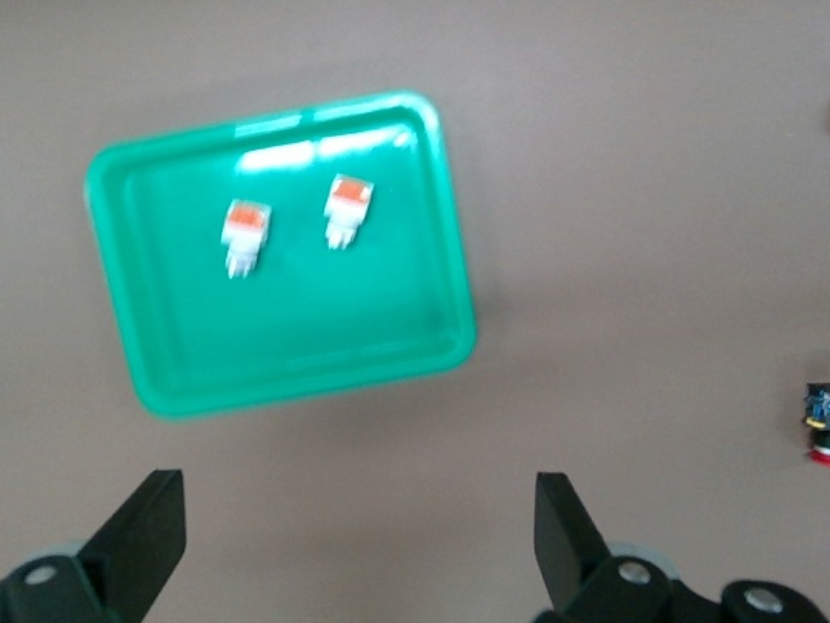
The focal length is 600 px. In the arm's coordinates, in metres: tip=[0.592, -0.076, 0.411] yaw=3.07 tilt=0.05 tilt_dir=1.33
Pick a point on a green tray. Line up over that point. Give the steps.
Green tray: at (375, 311)
Spot straight below the gripper: (393, 265)
Error right in the image ≈ -0.018 m
Error up in the image ≈ -0.044 m
Image right, in the arm's axes = (cos(yaw), sin(yaw)) = (cos(3.07), sin(3.07)) = (-0.997, 0.072)
Image up, in the arm's axes = (-sin(yaw), cos(yaw)) = (-0.072, -0.997)
Move = error right × image right + error up × image up = -0.018 × (-0.997, 0.072) + (-0.044) × (-0.072, -0.997) = (0.021, 0.043) m
Target = tip + move = (0.592, -0.076) + (0.021, 0.043) = (0.613, -0.033) m
Length of the move = √(0.021² + 0.043²) = 0.048 m
Lined up already (within 0.02 m)? 0.048 ≥ 0.02, so no
